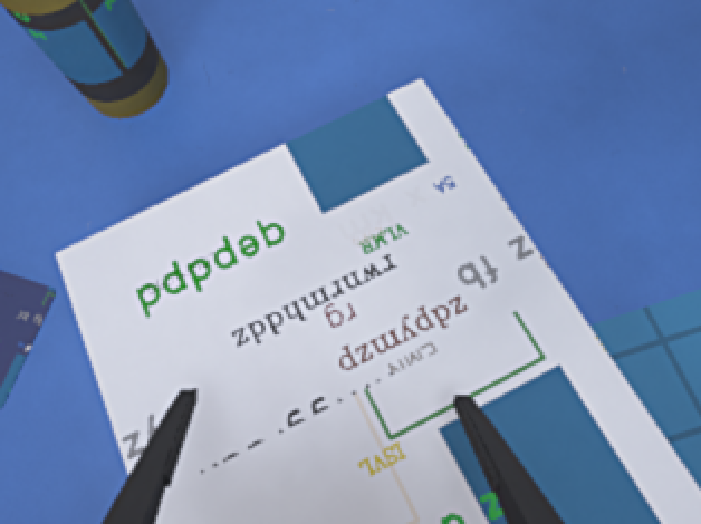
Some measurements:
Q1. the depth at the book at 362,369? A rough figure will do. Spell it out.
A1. Seven inches

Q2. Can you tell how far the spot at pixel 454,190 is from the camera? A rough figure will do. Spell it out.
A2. Eight inches

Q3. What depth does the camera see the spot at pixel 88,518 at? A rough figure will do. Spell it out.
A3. Eight inches

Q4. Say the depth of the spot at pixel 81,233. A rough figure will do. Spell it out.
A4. Nine inches

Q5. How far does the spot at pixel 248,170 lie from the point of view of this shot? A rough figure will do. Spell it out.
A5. Eight inches

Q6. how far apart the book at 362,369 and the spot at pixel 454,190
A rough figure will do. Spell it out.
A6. Three inches

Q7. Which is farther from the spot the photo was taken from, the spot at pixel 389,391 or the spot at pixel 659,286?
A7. The spot at pixel 659,286

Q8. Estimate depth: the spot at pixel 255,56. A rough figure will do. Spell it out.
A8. Ten inches

